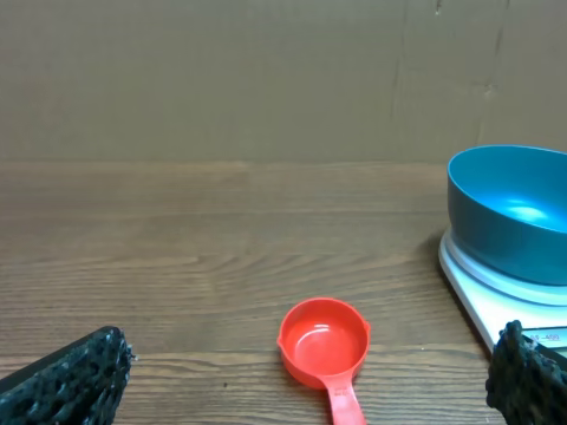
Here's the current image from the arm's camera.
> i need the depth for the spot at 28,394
6.8 centimeters.
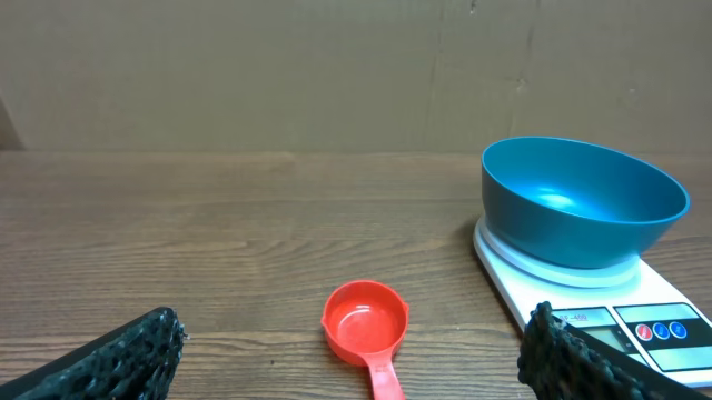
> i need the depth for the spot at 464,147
62.8 centimeters.
